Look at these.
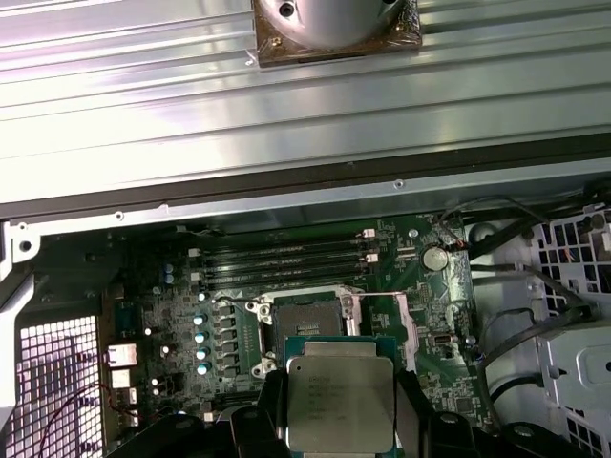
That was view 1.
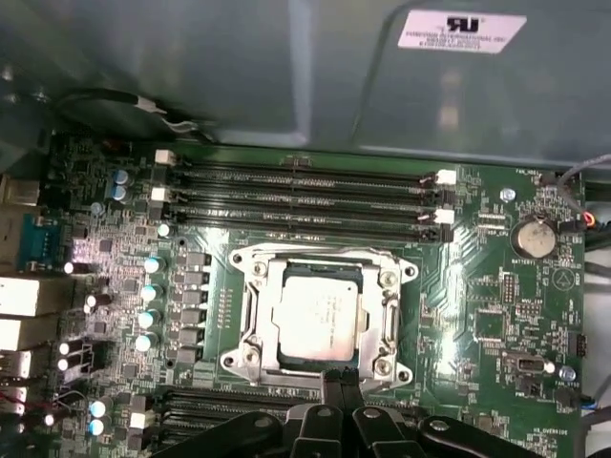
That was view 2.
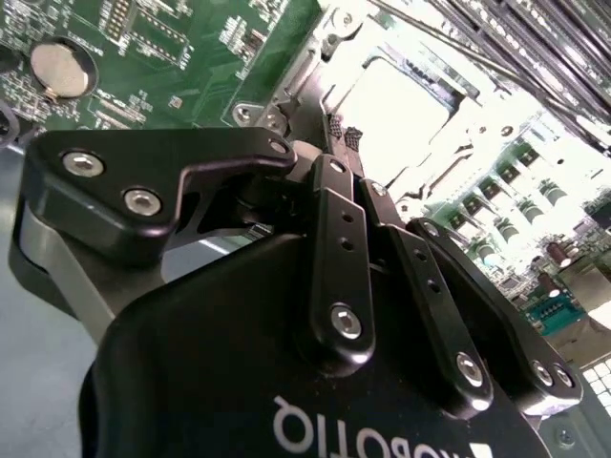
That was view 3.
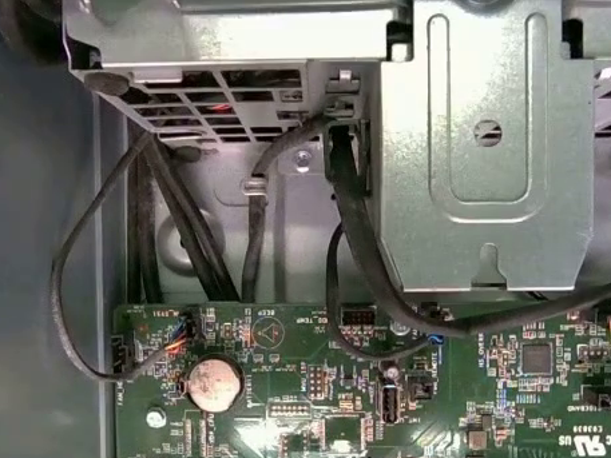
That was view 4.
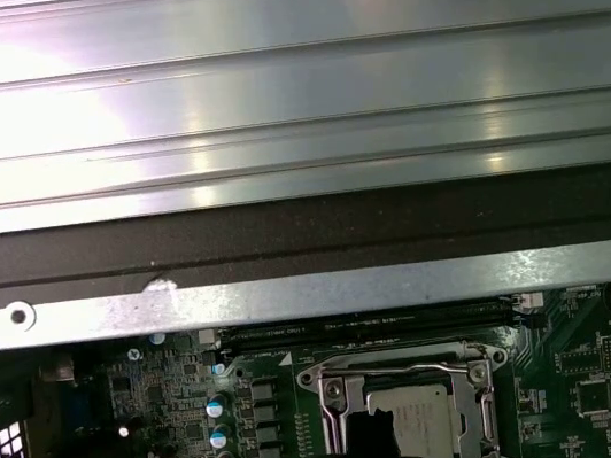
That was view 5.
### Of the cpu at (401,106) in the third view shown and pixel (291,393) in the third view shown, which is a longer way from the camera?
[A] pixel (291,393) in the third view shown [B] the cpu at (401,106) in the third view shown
[B] the cpu at (401,106) in the third view shown

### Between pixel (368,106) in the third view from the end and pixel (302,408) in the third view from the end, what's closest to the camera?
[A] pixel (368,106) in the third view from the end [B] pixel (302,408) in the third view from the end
[B] pixel (302,408) in the third view from the end

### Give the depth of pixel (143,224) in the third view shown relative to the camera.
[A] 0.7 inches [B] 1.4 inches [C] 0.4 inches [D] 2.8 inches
[D] 2.8 inches

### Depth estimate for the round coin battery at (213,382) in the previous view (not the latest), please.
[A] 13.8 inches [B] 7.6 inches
[B] 7.6 inches

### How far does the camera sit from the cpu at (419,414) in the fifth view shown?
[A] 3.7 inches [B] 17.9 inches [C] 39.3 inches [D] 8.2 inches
[D] 8.2 inches

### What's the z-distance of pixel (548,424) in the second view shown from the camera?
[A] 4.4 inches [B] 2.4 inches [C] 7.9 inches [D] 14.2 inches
[C] 7.9 inches

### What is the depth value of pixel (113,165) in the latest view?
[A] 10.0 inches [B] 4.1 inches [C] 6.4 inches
[A] 10.0 inches

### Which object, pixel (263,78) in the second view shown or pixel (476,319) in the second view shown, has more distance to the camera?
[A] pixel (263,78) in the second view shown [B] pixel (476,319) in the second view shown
[B] pixel (476,319) in the second view shown

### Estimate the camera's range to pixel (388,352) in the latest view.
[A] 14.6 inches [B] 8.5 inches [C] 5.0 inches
[B] 8.5 inches

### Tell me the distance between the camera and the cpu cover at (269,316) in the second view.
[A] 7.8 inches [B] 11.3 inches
[A] 7.8 inches

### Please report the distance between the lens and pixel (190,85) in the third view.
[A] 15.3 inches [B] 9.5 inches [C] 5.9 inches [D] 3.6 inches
[C] 5.9 inches

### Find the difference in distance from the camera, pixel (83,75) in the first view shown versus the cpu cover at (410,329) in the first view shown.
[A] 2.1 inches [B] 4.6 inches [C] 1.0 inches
[B] 4.6 inches

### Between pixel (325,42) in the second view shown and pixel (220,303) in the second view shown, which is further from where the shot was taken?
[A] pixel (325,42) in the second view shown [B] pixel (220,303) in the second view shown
[B] pixel (220,303) in the second view shown

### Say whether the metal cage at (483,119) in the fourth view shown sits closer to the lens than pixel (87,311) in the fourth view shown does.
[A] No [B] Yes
[B] Yes

